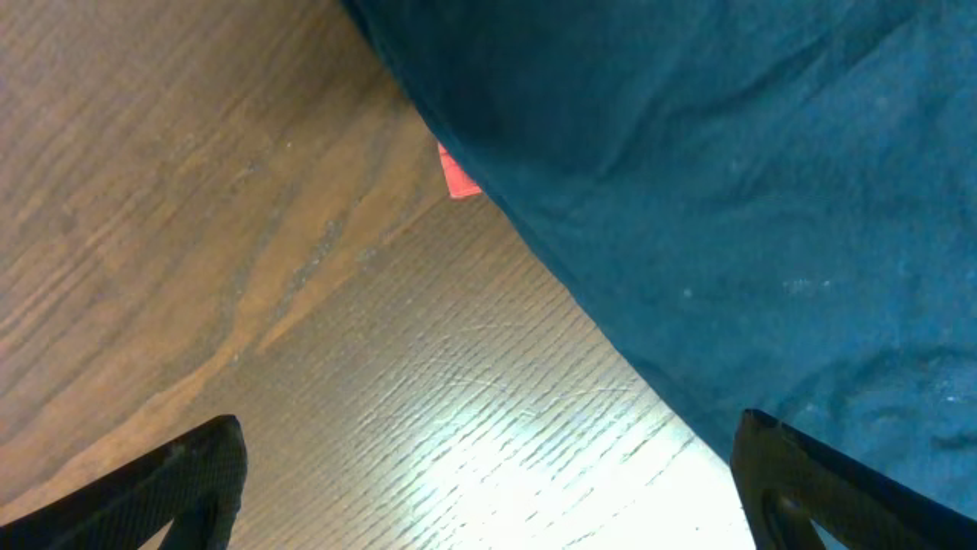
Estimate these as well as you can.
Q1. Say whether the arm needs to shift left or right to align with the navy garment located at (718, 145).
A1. right

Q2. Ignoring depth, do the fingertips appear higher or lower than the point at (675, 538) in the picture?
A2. higher

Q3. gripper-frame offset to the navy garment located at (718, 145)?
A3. right: 9.5 cm, up: 3.5 cm, forward: 13.4 cm

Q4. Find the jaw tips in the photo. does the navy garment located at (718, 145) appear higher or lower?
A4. higher

